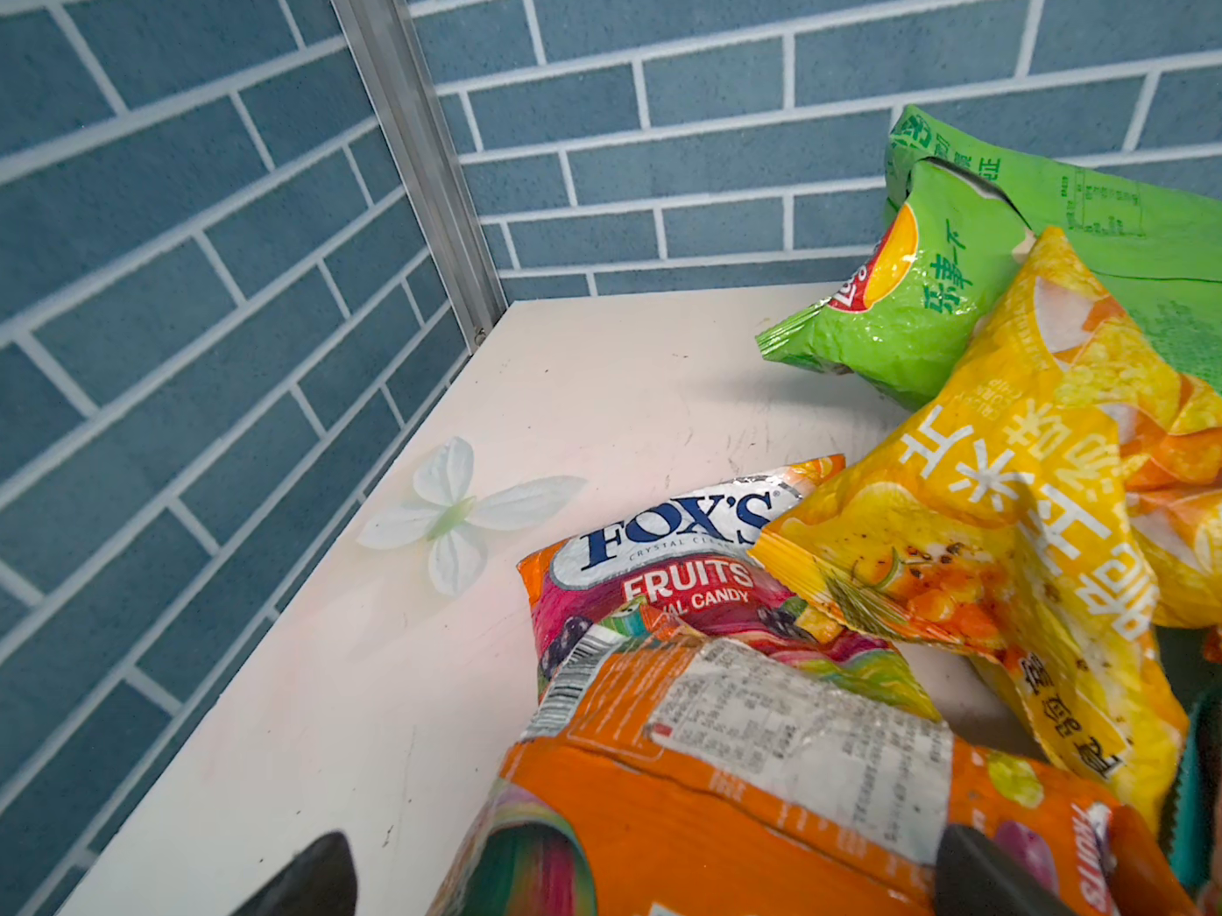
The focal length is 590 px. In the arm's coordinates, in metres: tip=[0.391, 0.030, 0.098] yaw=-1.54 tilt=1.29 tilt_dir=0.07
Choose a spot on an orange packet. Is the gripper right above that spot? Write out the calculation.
Orange packet: pixel (732, 813)
Spot straight below the gripper: (643, 874)
Error right in the picture ~ 0.016 m
Error up in the picture ~ 0.009 m
Picture right, in the arm's axes = (cos(yaw), sin(yaw)) = (cos(-1.54), sin(-1.54)) = (0.031, -1.000)
Picture up, in the arm's axes = (-sin(yaw), cos(yaw)) = (1.000, 0.031)
Move = error right * picture right + error up * picture up = 0.016 * (0.031, -1.000) + 0.009 * (1.000, 0.031) = (0.009, -0.016) m
Goal = tip + move = (0.391, 0.030) + (0.009, -0.016) = (0.400, 0.014) m
Distance to move = sqrt(0.009**2 + (-0.016)**2) = 0.018 m
Lined up (within 0.02 m)? 0.018 < 0.02, so yes
